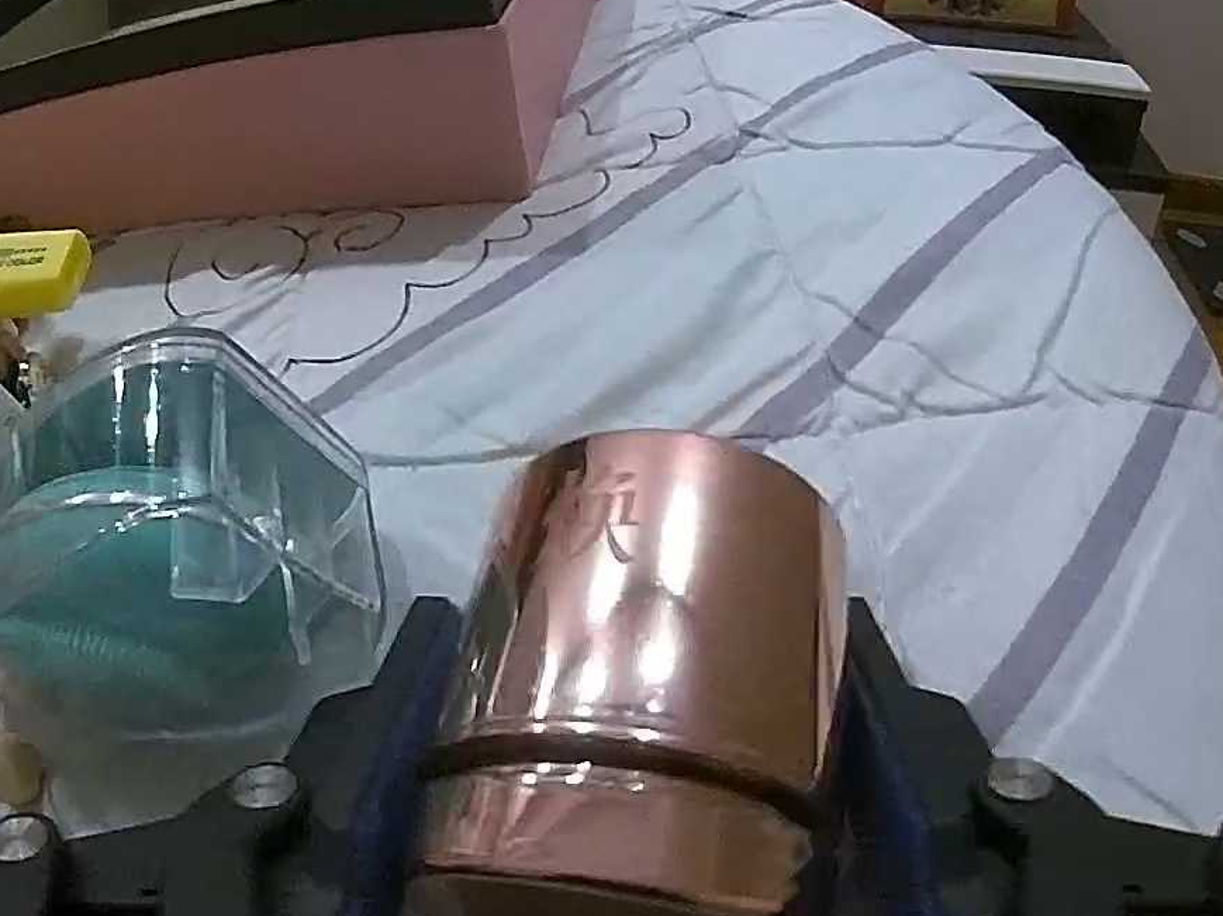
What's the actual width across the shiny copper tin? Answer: It's about 4 cm across.
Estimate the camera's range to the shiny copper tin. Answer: Around 8 cm.
